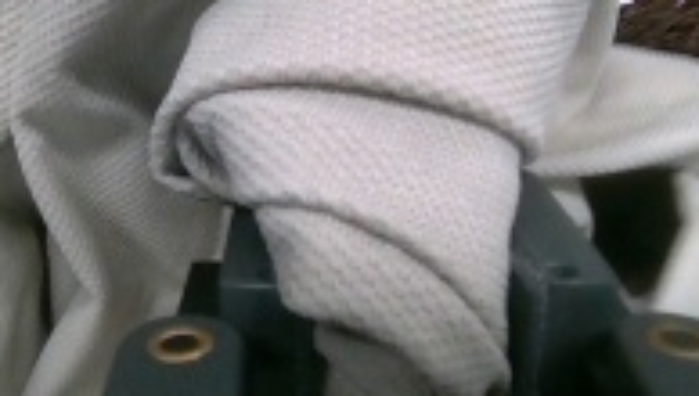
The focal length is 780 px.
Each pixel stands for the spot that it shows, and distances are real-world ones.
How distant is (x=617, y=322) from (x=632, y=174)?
71 millimetres

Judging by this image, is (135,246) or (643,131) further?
(643,131)

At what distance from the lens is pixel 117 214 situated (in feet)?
0.312

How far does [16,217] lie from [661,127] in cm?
10.9

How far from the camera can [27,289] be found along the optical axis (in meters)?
0.121

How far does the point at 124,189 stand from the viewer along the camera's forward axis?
0.317 ft

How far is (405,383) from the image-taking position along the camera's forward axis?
0.079 m

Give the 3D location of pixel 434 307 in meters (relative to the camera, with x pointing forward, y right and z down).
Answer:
(0.074, 0.008, 0.010)

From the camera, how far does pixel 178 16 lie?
8.1 cm

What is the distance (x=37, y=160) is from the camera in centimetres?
10.5

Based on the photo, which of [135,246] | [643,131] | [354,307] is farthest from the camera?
[643,131]

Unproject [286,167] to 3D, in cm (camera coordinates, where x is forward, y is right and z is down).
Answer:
(7.4, -0.6, -0.3)

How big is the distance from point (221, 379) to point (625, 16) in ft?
0.446

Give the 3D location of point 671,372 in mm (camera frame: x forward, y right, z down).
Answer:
(70, 28, 15)

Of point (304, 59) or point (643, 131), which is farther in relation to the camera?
point (643, 131)

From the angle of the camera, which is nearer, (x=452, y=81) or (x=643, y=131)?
(x=452, y=81)

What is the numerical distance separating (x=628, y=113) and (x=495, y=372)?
8.0 cm

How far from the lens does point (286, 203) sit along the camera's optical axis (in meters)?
0.074

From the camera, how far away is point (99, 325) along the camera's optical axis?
0.100m

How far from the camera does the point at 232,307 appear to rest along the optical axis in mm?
76

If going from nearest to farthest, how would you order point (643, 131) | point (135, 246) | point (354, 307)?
point (354, 307)
point (135, 246)
point (643, 131)

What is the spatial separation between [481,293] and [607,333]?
1.3 cm
